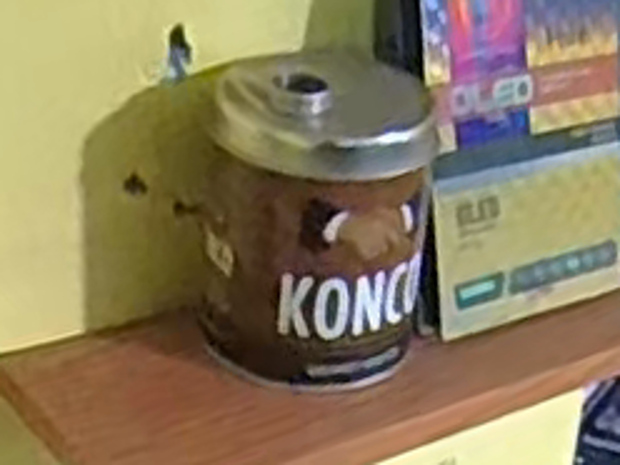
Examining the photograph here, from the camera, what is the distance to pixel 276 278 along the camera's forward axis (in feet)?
1.613

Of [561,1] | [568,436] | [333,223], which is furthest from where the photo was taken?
[568,436]

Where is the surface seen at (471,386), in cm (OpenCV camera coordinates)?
(5.7, 5.5, 52.9)

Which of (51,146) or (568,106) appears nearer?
(51,146)

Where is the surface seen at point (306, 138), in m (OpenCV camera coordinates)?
(-0.001, -0.030, 0.480)

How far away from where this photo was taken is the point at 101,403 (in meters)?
0.497

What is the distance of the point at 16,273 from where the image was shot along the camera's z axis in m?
0.506

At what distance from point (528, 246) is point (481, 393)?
0.196 ft

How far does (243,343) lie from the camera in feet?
1.652

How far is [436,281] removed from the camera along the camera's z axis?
0.528 meters

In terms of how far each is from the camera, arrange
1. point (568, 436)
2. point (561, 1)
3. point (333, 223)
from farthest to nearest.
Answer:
point (568, 436) > point (561, 1) > point (333, 223)

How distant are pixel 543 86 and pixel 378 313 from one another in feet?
0.370

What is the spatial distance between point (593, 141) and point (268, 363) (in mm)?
156

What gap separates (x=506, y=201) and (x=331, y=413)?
10.6 cm

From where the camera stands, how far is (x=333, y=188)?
47.7 cm

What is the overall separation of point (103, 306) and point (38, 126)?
0.077 meters

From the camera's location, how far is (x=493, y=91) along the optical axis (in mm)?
534

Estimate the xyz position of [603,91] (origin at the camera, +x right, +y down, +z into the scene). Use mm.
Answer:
(112, -54, 564)

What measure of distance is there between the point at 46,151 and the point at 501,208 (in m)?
0.165

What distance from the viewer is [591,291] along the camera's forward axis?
571 mm

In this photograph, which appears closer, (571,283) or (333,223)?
(333,223)

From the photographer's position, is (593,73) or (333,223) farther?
(593,73)

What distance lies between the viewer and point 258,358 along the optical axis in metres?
0.504
